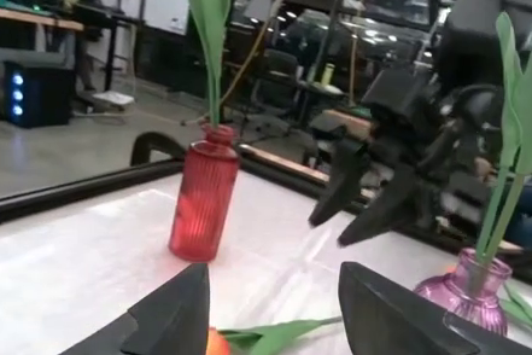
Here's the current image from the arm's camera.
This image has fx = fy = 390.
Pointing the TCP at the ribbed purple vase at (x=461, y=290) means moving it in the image down.
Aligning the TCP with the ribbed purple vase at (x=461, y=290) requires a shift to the right.
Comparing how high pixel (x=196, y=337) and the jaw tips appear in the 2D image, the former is lower.
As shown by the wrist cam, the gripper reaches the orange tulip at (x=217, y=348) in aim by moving down.
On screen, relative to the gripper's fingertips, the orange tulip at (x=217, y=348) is lower.
